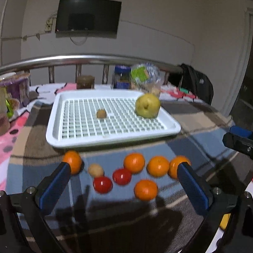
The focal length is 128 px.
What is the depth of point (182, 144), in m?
0.310
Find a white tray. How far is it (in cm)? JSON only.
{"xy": [113, 137], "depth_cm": 24.0}
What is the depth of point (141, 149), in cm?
27.5
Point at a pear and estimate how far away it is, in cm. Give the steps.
Position in the image: (147, 108)
Opposite edges: (135, 104), (160, 107)
Apparent size = √((160 − 135)² + (107 − 104)²) = 25 px
Real size ≈ 6.9 cm
Distance from the camera = focal length × real size / apparent size = 128 × 6.9 / 25 = 35.3 cm
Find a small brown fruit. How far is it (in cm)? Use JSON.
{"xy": [101, 113], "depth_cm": 31.8}
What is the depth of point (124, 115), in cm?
36.4
